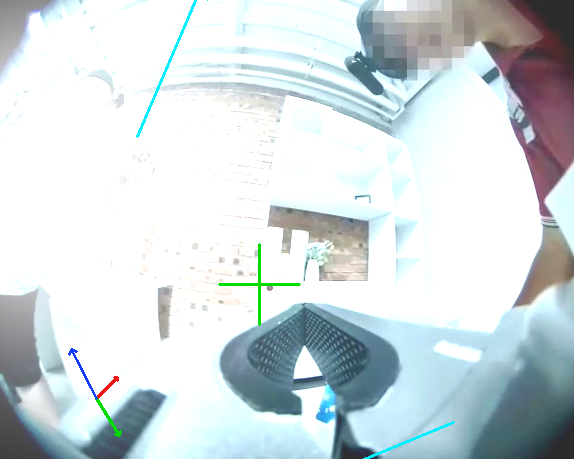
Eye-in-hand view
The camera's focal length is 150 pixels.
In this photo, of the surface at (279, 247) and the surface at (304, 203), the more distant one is the surface at (304, 203).
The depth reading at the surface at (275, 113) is 109.4 cm.
